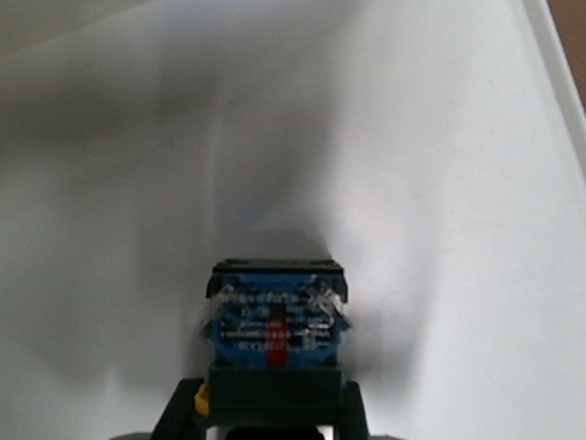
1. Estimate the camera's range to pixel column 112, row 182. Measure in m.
About 0.173 metres.
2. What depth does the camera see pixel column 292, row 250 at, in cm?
It's 17.7 centimetres away.
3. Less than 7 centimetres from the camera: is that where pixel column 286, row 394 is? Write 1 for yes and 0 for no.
0
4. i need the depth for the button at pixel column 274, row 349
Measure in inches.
Its depth is about 5.1 inches.
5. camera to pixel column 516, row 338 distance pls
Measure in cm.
I'd say 18.2 centimetres.
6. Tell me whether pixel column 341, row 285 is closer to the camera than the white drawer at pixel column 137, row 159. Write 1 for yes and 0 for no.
1
